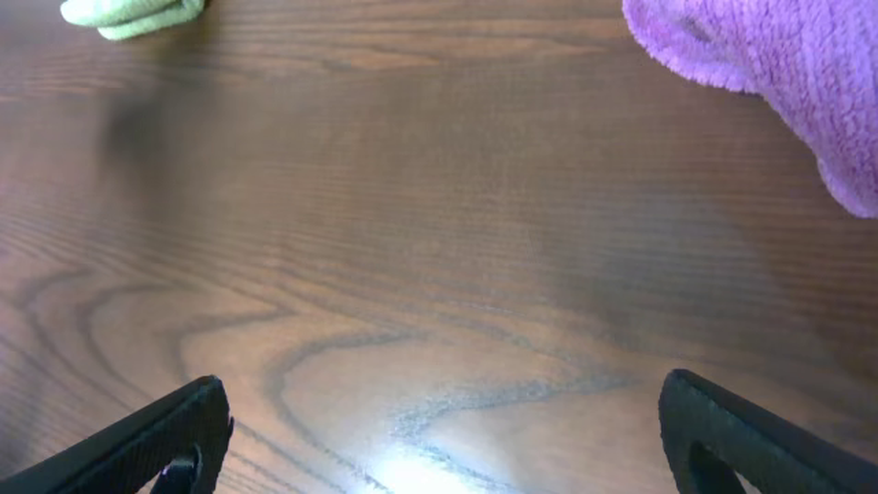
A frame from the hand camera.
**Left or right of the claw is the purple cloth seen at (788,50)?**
Compared with the jaws, the purple cloth seen at (788,50) is off to the right.

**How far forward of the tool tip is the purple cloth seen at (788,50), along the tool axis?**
The forward distance from the fingertips along the gripper's axis to the purple cloth seen at (788,50) is 9.7 centimetres.

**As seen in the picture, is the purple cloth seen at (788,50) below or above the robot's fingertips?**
In the picture, the purple cloth seen at (788,50) is above the robot's fingertips.

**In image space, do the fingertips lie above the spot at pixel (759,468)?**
Yes.

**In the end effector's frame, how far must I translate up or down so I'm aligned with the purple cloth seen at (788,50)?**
The up/down offset of the purple cloth seen at (788,50) from the tool axis, in the gripper frame, is 6.9 centimetres up.

